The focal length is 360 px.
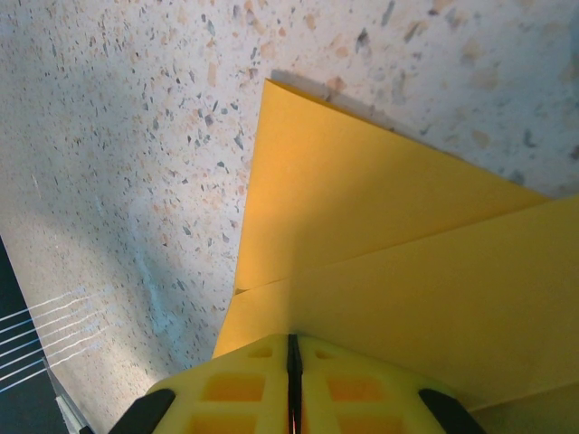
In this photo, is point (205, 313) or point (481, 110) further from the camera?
point (205, 313)

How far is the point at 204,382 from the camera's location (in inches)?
2.60

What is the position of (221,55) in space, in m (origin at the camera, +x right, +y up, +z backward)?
(-0.016, 0.038, -0.081)

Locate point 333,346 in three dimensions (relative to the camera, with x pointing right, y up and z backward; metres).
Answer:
(0.010, -0.029, -0.081)

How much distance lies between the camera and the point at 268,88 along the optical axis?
0.073 metres

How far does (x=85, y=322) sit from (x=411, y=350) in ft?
0.907

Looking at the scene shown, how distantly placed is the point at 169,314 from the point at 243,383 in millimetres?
88

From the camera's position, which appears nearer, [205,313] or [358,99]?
[358,99]

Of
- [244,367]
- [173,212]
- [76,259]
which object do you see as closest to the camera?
[244,367]

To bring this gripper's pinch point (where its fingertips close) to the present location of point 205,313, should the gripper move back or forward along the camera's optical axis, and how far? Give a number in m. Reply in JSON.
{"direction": "forward", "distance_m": 0.032}

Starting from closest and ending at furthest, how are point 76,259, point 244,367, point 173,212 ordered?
point 244,367
point 173,212
point 76,259

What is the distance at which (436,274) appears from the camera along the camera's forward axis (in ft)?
0.205

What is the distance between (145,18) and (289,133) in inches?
2.44

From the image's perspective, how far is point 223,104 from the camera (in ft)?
0.281

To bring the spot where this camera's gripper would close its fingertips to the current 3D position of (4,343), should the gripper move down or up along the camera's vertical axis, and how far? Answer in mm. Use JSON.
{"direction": "down", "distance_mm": 151}

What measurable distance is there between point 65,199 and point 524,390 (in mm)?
233

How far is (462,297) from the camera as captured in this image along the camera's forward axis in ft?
0.200

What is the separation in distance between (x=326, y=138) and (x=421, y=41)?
0.075 ft

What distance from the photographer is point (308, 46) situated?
0.065 m

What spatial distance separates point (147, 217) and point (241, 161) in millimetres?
65

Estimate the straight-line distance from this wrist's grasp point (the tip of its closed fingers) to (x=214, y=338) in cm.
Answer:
4.4

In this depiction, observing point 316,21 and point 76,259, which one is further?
point 76,259

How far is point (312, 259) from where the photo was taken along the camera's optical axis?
8.1 cm

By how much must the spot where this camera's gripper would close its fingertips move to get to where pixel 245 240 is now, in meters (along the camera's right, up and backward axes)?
(-0.013, 0.029, -0.001)

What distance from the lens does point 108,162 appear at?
0.147 m

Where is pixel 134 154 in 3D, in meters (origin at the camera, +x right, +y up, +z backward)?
(-0.057, 0.024, -0.127)

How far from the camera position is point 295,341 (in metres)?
0.083
